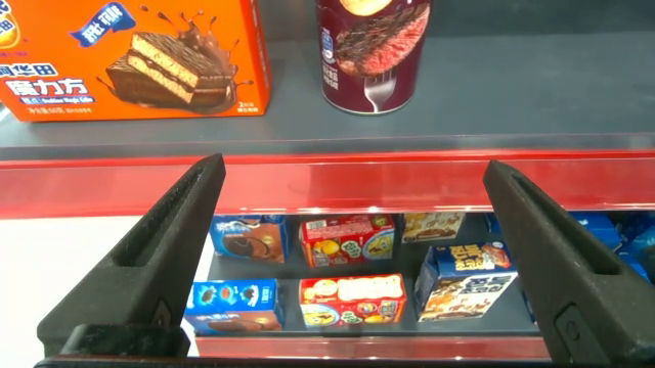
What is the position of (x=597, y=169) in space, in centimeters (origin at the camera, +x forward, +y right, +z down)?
(20.1, 16.5, -1.1)

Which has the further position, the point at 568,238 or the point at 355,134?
the point at 355,134

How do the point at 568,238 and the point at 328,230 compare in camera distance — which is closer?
the point at 568,238

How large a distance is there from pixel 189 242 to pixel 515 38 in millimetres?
298

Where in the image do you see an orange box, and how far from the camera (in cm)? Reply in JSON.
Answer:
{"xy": [134, 56], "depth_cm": 19.8}

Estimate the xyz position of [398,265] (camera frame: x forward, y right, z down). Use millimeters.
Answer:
(577, 124, 135)

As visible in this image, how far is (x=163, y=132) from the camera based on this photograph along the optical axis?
22.2cm

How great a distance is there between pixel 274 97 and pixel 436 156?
0.120m

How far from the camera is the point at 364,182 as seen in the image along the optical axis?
0.676ft

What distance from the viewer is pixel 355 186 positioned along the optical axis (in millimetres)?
207

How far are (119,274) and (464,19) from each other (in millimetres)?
321

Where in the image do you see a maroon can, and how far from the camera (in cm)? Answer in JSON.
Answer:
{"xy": [370, 51], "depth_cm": 19.4}

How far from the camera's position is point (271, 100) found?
0.239 m

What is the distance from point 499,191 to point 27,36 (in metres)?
0.259

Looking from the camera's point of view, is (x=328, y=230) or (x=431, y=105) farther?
(x=328, y=230)

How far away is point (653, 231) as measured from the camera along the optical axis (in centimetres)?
49.4

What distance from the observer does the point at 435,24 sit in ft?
0.956

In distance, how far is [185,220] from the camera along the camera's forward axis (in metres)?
0.093

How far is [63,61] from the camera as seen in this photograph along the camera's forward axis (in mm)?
201
